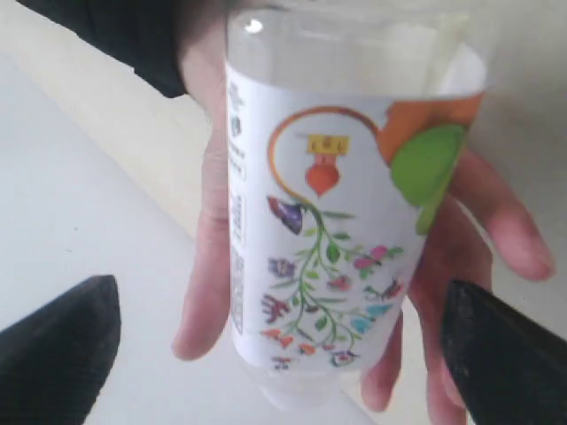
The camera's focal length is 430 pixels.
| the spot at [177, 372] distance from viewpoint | 37.7 centimeters. |
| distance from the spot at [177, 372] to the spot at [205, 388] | 2.7 centimeters. |
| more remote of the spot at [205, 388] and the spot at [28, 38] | The spot at [28, 38]. |
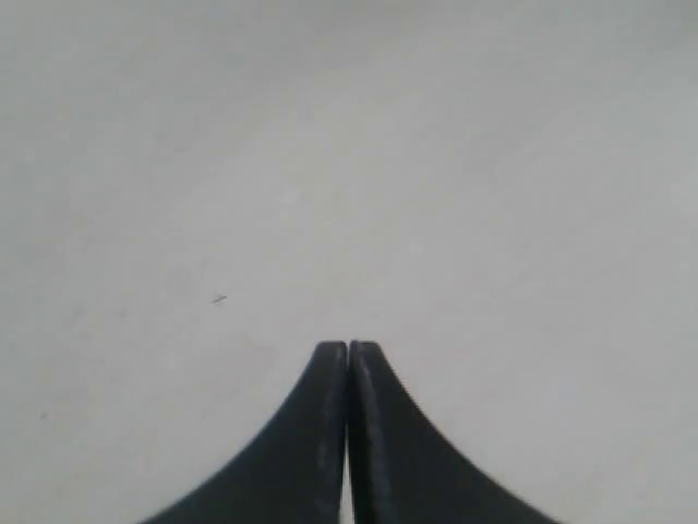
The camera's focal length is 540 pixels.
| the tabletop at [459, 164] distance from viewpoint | 35.8 centimeters. |
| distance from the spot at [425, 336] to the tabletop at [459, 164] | 11.6 centimeters. |
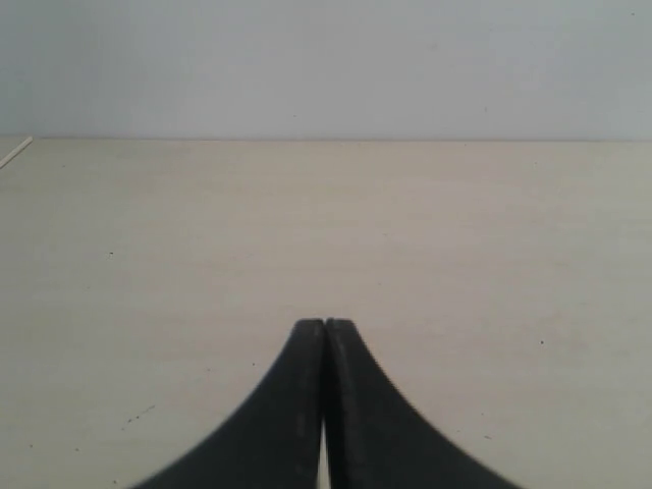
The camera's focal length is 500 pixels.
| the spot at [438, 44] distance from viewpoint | 60.3 centimeters. |
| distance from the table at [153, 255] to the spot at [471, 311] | 28.4 centimeters. |
